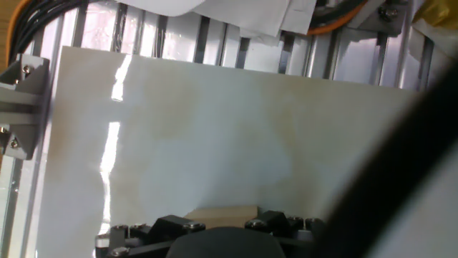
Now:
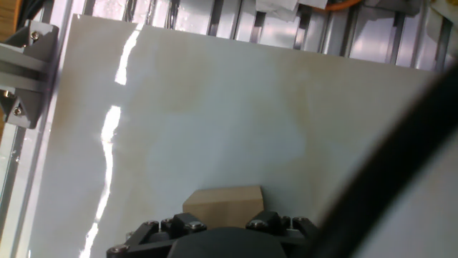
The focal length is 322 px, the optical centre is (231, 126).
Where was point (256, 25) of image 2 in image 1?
[241, 50]
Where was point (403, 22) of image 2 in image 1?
[386, 42]
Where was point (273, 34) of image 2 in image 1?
[258, 58]
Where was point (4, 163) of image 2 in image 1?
[4, 194]
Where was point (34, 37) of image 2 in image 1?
[26, 71]
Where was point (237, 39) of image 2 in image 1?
[223, 65]
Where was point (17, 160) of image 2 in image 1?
[16, 190]
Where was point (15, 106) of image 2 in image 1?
[11, 139]
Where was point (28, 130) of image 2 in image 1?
[25, 161]
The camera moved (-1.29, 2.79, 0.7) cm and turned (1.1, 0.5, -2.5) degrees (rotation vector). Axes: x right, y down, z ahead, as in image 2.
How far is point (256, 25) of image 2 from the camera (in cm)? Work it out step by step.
Same point in image 1: (241, 50)
Lens distortion: small
With the camera's turn undone = (241, 50) rotated by (-1.1, -0.5, 2.5) degrees = (241, 57)
Disparity in y = 57 - 25 = 32 px
Pixels from centre = 57 - 126 = -69 px
Depth = (focal length · move down - pixels from centre · move ahead) / disparity = (322 · 2.79 - (-69) · 0.7) / 32 = (898.38 - (-48.3)) / 32 = 946.68 / 32 = 29.6 cm
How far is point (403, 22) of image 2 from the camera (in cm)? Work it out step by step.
Same point in image 1: (386, 42)
Lens distortion: small
With the camera's turn undone = (386, 42) rotated by (-1.1, -0.5, 2.5) degrees = (385, 56)
Disparity in y = 56 - 22 = 34 px
Pixels from centre = 56 - 126 = -70 px
Depth = (focal length · move down - pixels from centre · move ahead) / disparity = (322 · 2.79 - (-70) · 0.7) / 34 = (898.38 - (-49)) / 34 = 947.38 / 34 = 27.9 cm
